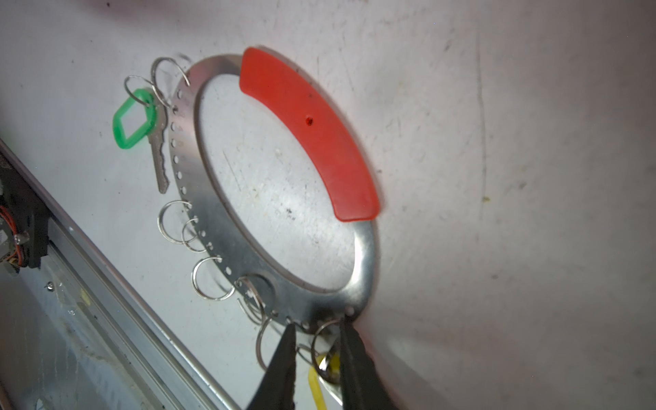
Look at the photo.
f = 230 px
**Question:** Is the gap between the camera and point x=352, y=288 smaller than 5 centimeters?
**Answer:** No.

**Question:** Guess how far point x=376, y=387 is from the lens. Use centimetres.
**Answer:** 6.2 centimeters.

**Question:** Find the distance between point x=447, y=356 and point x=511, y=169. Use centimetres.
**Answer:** 6.3 centimeters.

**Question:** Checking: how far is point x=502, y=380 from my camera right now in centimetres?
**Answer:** 7.6 centimeters.

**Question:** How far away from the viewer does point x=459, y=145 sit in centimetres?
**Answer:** 7.3 centimeters.

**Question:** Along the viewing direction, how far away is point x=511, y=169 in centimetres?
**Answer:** 6.8 centimeters.

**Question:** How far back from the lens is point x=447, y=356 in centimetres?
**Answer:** 8.2 centimeters.

